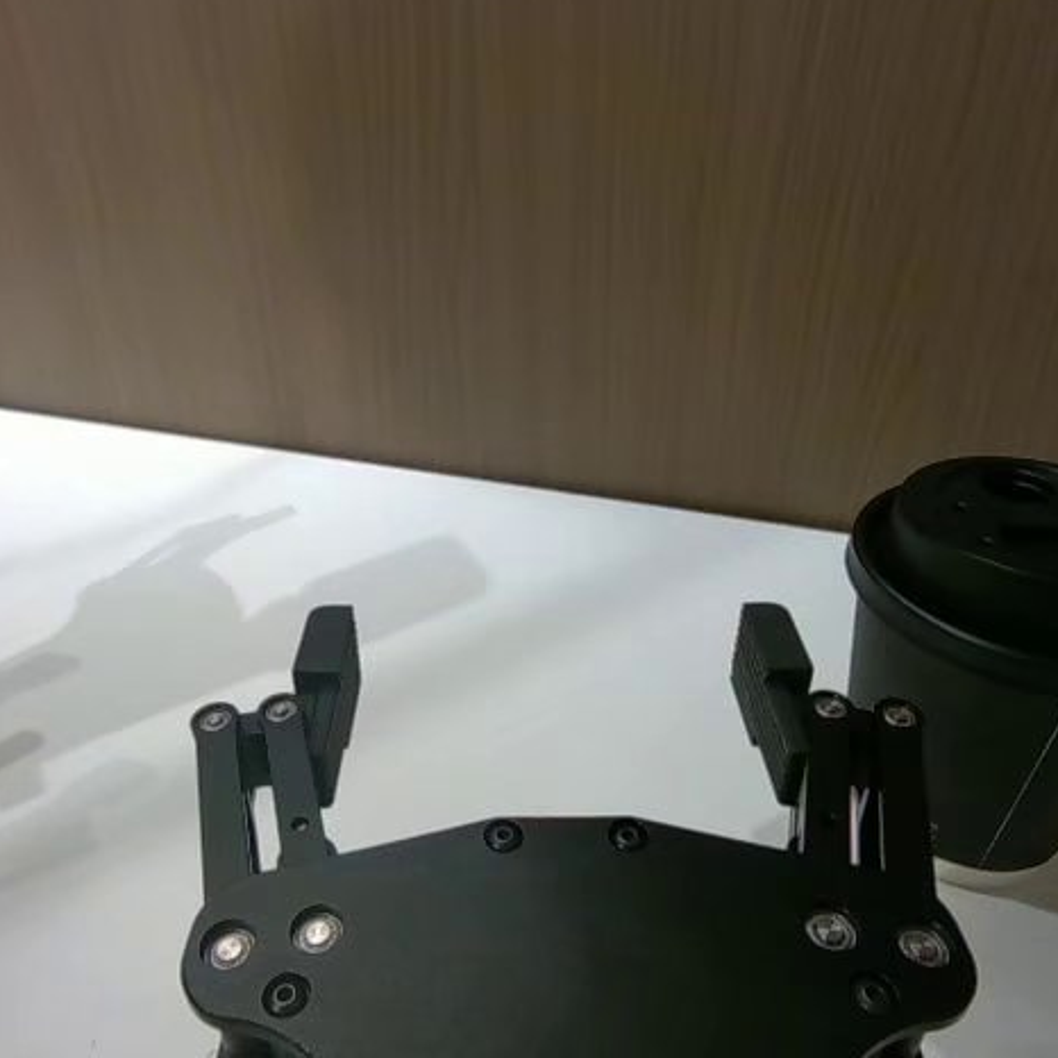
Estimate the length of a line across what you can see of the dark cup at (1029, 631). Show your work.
Actual size ≈ 11.1 cm
Endpoints: (1029, 462), (1029, 866)
Size in the image = 866 - 462 = 404 px
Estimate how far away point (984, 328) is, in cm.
35.1
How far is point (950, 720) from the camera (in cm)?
21.8
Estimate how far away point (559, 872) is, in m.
0.115
